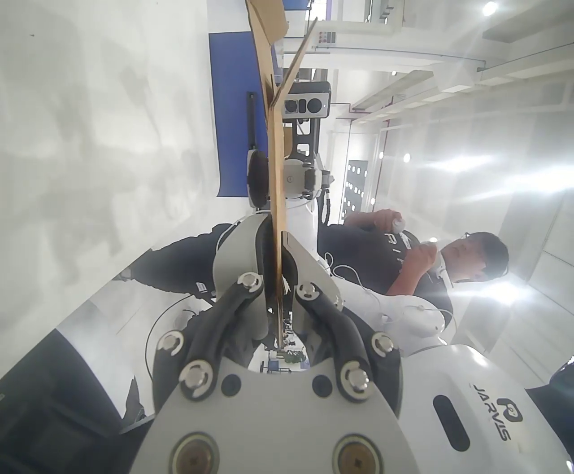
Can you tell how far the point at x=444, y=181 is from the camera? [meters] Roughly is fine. ~5.18 m
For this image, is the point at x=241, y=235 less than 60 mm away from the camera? No
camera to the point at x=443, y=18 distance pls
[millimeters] ~3827 mm
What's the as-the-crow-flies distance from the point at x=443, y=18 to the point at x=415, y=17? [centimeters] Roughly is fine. ~69 cm
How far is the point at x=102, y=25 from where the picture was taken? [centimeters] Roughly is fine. ~20 cm
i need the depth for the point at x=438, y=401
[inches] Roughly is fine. ~11 in
